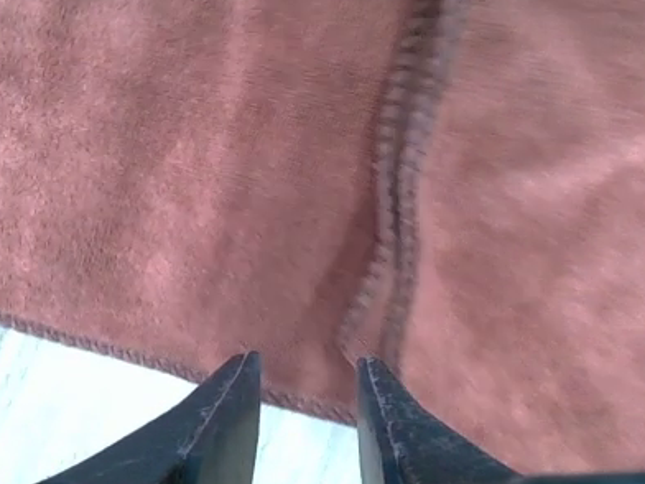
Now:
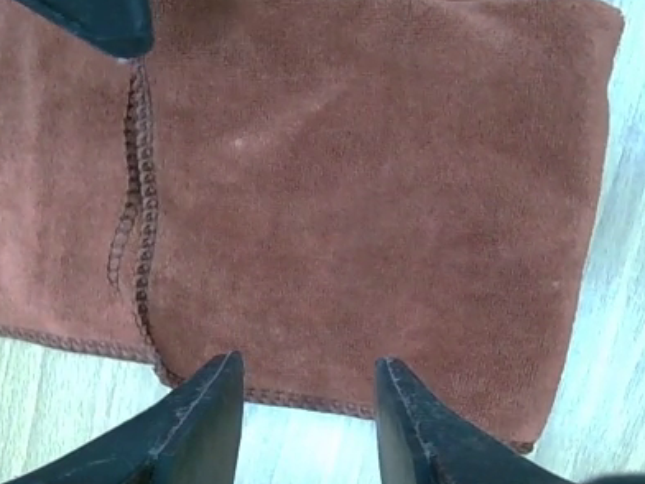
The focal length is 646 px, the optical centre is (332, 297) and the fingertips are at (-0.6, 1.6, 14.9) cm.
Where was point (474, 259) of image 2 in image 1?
out of view
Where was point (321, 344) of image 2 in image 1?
[563, 434]
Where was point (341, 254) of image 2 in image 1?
[615, 335]
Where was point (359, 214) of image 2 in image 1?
out of view
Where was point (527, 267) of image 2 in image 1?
out of view
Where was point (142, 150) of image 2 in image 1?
[406, 169]
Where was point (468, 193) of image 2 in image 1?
out of view
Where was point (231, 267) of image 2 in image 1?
[478, 329]
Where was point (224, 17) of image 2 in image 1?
[559, 18]
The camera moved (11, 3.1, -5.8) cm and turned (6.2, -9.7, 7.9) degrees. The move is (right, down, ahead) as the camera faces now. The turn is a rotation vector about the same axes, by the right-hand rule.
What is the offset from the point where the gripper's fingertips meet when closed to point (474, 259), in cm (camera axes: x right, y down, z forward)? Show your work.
In image 1: out of view, so can't triangulate
Depth by eye ≈ 21.4 cm
Right of the camera = (x - centre x) · depth / focal length = (474 - 332) · 21.4 / 646 = 4.7 cm
Down from the camera = (y - centre y) · depth / focal length = (259 - 297) · 21.4 / 646 = -1.3 cm
Offset = (right, down, depth) - fingertips = (4.7, -1.3, 21.4) - (-0.6, 1.6, 14.9) = (5.3, -2.9, 6.5) cm
Is that point where the fingertips would close? no
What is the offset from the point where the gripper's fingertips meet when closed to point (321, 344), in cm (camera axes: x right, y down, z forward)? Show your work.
In image 1: (563, 434)
Lens distortion: small
Corrected for the turn = (563, 434) rotated by (-6.2, 9.7, -7.9) degrees = (729, 479)
Parallax in x = 729 - 321 = 408 px
Pixels from centre = 729 - 332 = 397 px
Depth = (focal length · move right - pixels from centre · move ahead) / parallax = (646 · 11 - 397 · (-5.8)) / 408 = (7106 - (-2302.6)) / 408 = 9408.6 / 408 = 23.1 cm
Right of the camera = (x - centre x) · depth / focal length = (321 - 332) · 23.1 / 646 = -0.4 cm
Down from the camera = (y - centre y) · depth / focal length = (344 - 297) · 23.1 / 646 = 1.7 cm
Offset = (right, down, depth) - fingertips = (-0.4, 1.7, 23.1) - (-0.6, 1.6, 14.9) = (0.2, 0.1, 8.2) cm
Is that point where the fingertips would close? no
